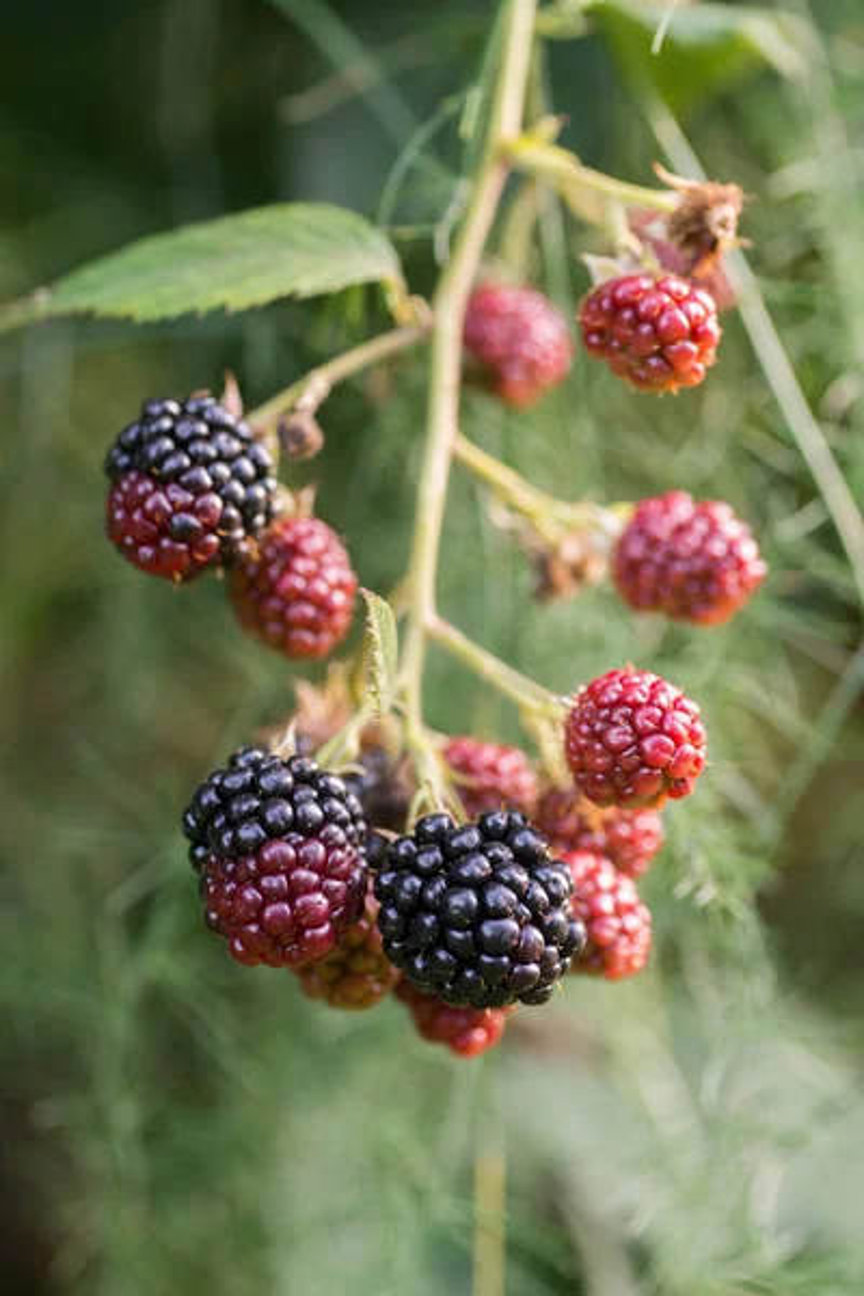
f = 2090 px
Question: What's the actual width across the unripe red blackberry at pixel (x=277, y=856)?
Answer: around 1.5 cm

